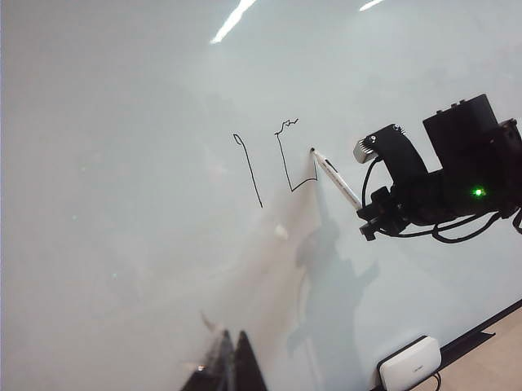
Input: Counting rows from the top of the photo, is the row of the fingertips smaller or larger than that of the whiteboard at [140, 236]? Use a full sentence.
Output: The row number is larger for the fingertips.
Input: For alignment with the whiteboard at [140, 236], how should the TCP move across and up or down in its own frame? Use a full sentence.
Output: The sideways and vertical offset from the gripper's axis to the whiteboard at [140, 236] is 165 millimeters to the left and 210 millimeters down.
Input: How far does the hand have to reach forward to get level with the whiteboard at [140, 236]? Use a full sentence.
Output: The remaining forward travel before the fingers are even with the whiteboard at [140, 236] is 344 millimeters.
